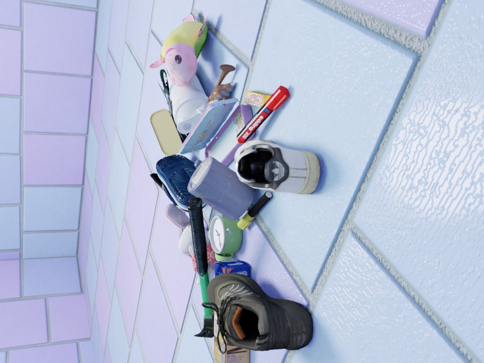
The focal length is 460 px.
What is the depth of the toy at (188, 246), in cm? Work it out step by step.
Edges: (184, 210), (209, 277)
Actual size parallel to the image plane ≈ 16.5 cm
Size in pixels = √((209 − 184)² + (277 − 210)²) = 72 px
Distance = focal length × actual size / size in pixels = 460 × 16.5 / 72 = 105.4 cm
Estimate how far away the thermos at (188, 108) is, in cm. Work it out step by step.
Edges: (195, 74), (183, 134)
Actual size parallel to the image plane ≈ 14.7 cm
Size in pixels = √((195 − 183)² + (134 − 74)²) = 61 px
Distance = focal length × actual size / size in pixels = 460 × 14.7 / 61 = 110.9 cm
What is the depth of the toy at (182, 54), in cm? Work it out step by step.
Edges: (206, 20), (171, 80)
Actual size parallel to the image plane ≈ 16.5 cm
Size in pixels = √((206 − 171)² + (80 − 20)²) = 69 px
Distance = focal length × actual size / size in pixels = 460 × 16.5 / 69 = 110.0 cm
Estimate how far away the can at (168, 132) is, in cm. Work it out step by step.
Edges: (157, 110), (175, 153)
Actual size parallel to the image plane ≈ 12.1 cm
Size in pixels = √((175 − 157)² + (153 − 110)²) = 47 px
Distance = focal length × actual size / size in pixels = 460 × 12.1 / 47 = 118.4 cm
